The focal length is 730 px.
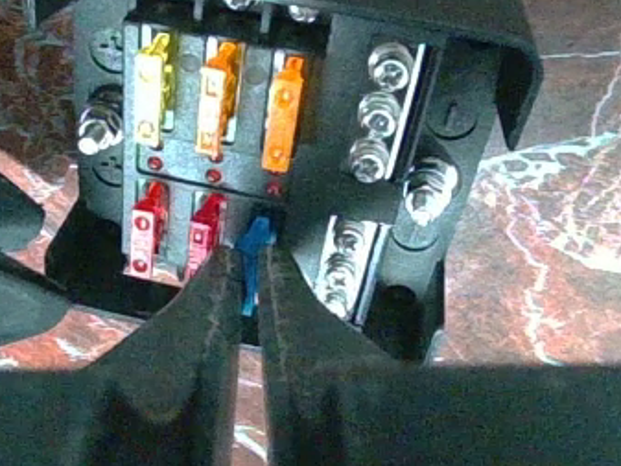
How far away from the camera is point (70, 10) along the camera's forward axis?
6.06 inches

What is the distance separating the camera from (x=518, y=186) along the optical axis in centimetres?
16.7

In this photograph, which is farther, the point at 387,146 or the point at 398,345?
the point at 398,345

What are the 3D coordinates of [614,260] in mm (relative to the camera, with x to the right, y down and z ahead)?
(71, 6, 177)

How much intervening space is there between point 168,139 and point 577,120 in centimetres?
8.6

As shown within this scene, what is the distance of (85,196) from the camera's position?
17.0 cm

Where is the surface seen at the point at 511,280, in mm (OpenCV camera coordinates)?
(49, 11, 185)

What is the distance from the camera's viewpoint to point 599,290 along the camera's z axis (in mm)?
183

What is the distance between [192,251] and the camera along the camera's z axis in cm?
15.6

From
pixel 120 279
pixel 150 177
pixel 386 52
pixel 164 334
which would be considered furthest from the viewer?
pixel 120 279

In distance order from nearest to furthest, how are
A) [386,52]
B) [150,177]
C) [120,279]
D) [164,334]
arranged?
[164,334] < [386,52] < [150,177] < [120,279]

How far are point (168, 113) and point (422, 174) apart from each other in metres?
0.05

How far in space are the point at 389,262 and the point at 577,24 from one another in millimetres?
64

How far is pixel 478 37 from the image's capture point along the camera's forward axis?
0.372 feet

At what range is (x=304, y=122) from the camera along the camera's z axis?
13.6 cm

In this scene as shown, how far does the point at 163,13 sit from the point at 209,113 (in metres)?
0.02

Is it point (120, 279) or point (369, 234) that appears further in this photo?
point (120, 279)

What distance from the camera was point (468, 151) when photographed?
148 millimetres

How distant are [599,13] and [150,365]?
0.11 metres

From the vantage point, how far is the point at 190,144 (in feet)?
0.47

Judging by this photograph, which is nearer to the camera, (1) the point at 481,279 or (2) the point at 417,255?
(2) the point at 417,255

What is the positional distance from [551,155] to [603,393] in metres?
0.14

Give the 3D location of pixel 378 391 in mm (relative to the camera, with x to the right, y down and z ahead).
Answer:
(3, 7, 33)
